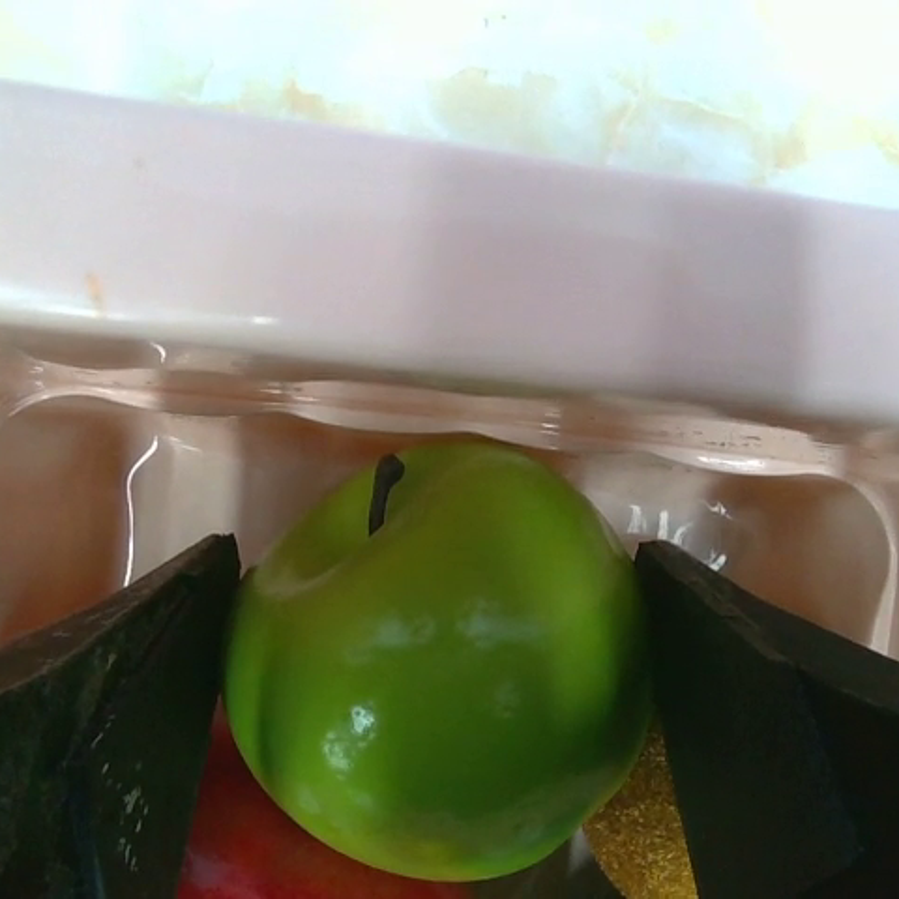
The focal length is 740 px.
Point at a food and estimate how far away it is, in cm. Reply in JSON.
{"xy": [439, 693], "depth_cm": 10.3}
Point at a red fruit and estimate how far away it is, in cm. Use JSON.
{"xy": [248, 851], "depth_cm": 12.5}
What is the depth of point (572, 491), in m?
0.129
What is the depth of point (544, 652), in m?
0.108
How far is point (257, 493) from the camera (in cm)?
17.3
